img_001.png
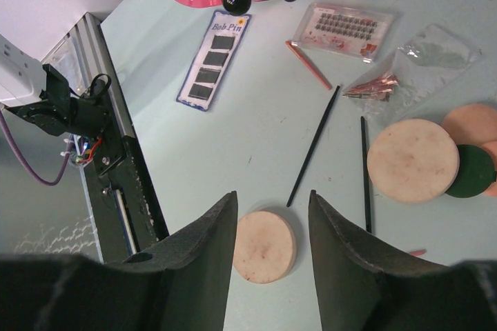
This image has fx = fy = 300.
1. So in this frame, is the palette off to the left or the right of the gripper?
right
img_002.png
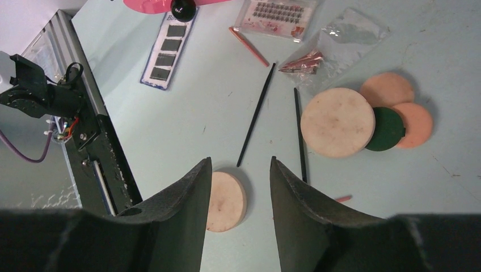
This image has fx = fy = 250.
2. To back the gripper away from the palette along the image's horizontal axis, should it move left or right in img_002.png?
right
